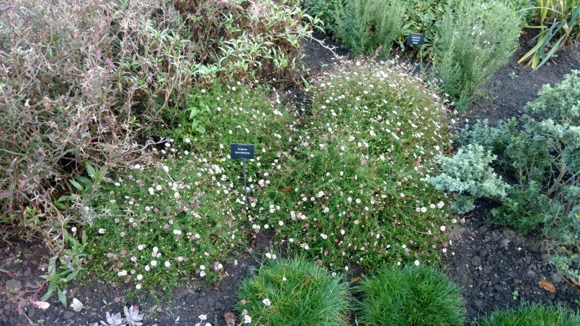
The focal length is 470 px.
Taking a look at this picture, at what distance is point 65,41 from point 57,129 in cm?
69

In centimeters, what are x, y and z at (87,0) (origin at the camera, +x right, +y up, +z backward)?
(-144, 116, -332)

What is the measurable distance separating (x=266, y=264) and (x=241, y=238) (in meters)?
0.25

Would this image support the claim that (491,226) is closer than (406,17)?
Yes

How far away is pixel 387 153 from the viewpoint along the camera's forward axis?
12.4 ft

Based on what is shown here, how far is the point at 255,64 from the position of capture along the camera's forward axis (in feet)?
14.1

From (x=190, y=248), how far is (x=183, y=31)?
80.3 inches

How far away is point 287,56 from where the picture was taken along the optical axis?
15.4 feet

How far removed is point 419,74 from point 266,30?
177cm

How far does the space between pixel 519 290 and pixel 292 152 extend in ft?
6.55

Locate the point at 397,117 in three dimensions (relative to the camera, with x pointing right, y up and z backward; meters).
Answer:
(0.91, 0.39, -3.97)

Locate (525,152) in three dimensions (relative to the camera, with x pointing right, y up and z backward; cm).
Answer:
(185, 8, -365)

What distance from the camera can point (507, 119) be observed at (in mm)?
4645

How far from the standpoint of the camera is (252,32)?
4.40 m

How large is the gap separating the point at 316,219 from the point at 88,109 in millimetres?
1692

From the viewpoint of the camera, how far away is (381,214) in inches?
137

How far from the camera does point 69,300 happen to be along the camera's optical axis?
2855mm

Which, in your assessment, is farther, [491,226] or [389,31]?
[389,31]

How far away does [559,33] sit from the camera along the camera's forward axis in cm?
575

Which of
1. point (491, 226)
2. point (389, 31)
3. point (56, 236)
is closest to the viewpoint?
point (56, 236)

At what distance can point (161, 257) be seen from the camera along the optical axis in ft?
9.75

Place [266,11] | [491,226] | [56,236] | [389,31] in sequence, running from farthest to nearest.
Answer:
[389,31]
[266,11]
[491,226]
[56,236]

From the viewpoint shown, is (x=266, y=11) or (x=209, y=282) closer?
(x=209, y=282)
